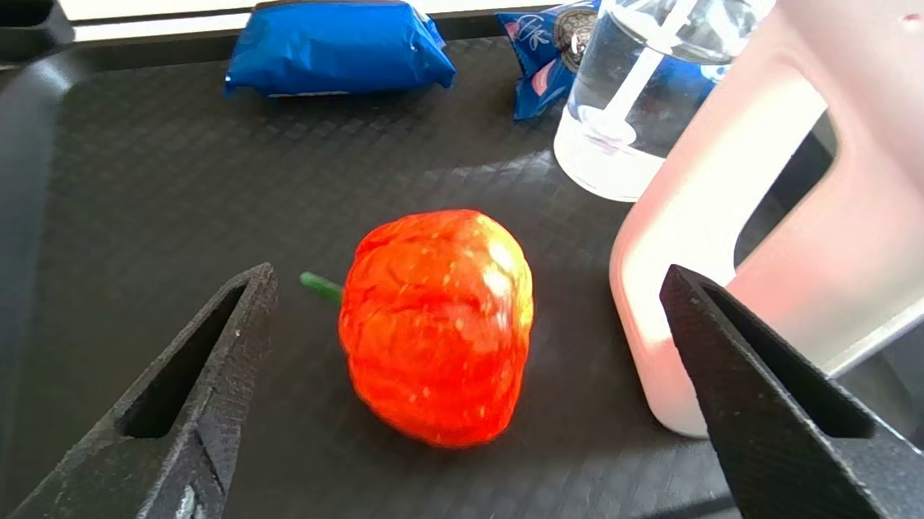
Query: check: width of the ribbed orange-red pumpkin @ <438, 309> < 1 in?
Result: No
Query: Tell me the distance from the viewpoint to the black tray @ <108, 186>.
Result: 9.9 in
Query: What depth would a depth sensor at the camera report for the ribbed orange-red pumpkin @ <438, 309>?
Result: 5.9 in
